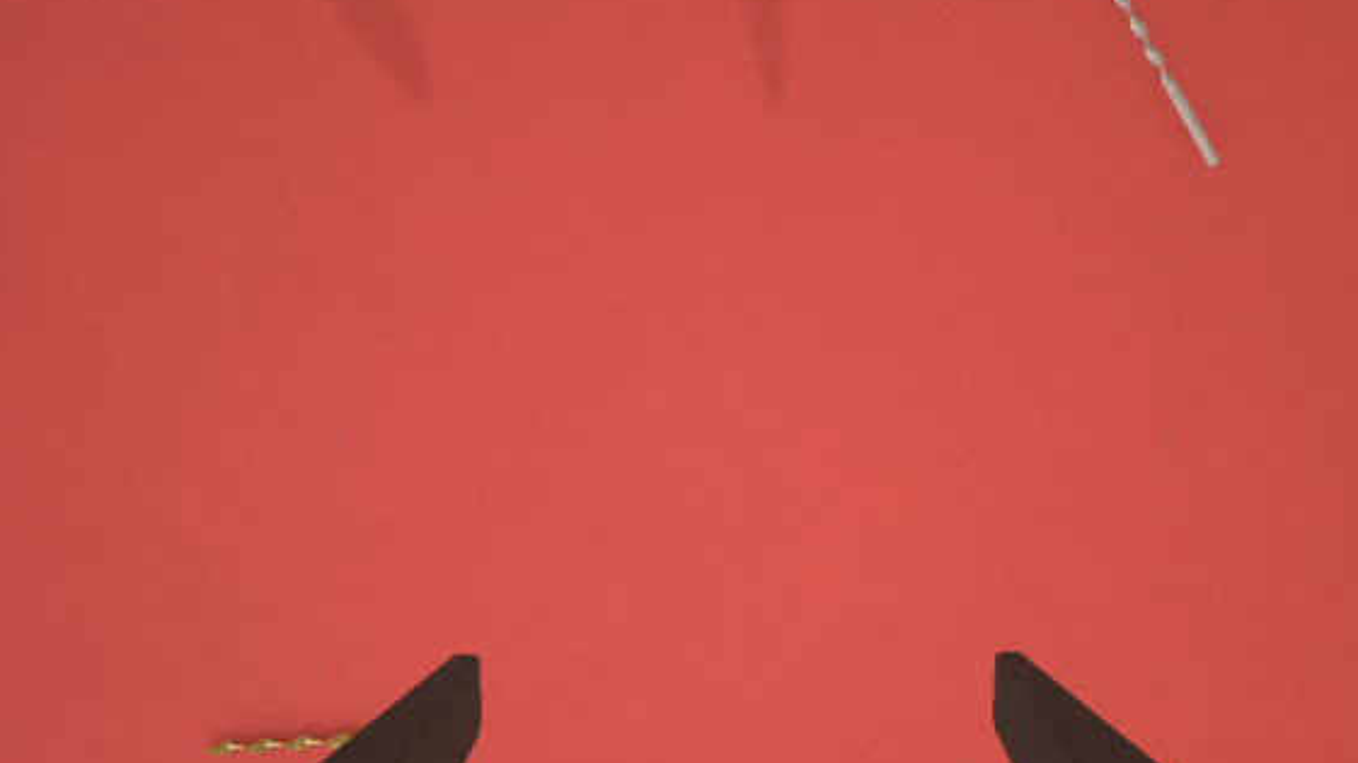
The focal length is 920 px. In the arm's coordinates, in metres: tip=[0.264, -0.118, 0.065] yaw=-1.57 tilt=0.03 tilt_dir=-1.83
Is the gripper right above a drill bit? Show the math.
Drill bit: at (274, 744)
Spot straight below the gripper: (727, 456)
Offset right in the image ~ -0.126 m
Offset up in the image ~ -0.081 m
Image right, in the arm's axes = (cos(yaw), sin(yaw)) = (cos(-1.57), sin(-1.57)) = (0.001, -1.000)
Image up, in the arm's axes = (-sin(yaw), cos(yaw)) = (1.000, 0.001)
Move = offset right * image right + offset up * image up = -0.126 * (0.001, -1.000) + (-0.081) * (1.000, 0.001) = (-0.081, 0.126) m
Target = tip + move = (0.264, -0.118) + (-0.081, 0.126) = (0.183, 0.008) m
Length of the move = sqrt((-0.081)**2 + 0.126**2) = 0.150 m
Lined up (within 0.02 m)? 0.150 >= 0.02, so no
